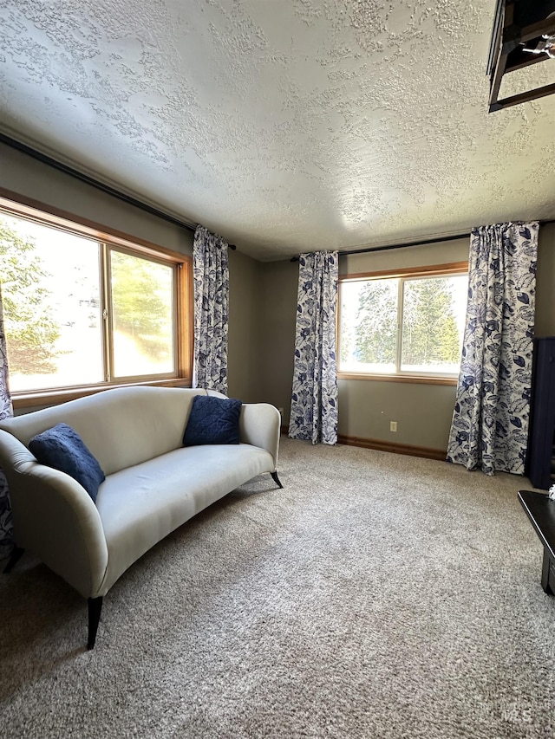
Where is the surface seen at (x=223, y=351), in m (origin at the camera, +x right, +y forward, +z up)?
(-0.59, 3.28, 0.20)

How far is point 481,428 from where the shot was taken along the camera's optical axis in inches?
117

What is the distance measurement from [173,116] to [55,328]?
157 centimetres

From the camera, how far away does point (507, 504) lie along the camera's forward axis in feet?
7.61

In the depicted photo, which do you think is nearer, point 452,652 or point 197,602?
point 452,652

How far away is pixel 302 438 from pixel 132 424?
227 cm

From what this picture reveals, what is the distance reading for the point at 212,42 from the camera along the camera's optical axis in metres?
1.16

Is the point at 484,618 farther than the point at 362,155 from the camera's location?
No

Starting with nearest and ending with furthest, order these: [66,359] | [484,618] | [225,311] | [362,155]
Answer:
[484,618], [362,155], [66,359], [225,311]

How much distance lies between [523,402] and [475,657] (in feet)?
7.79

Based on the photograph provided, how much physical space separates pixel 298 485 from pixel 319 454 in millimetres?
817

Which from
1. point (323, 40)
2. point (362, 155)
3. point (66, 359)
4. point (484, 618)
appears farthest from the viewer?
point (66, 359)

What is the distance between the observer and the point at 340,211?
2600mm

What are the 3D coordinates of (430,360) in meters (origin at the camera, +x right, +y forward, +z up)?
(1.69, 3.36, 0.10)

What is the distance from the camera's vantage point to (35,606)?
54.4 inches

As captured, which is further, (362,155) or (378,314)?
(378,314)

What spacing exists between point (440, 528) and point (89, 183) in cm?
337

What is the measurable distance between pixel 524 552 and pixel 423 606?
0.86 metres

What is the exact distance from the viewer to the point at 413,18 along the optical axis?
1.05 m

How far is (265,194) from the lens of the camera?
2322 millimetres

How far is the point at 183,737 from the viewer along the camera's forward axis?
3.01 feet

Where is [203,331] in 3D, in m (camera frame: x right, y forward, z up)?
(-0.73, 3.00, 0.38)

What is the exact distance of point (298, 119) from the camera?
5.02 ft
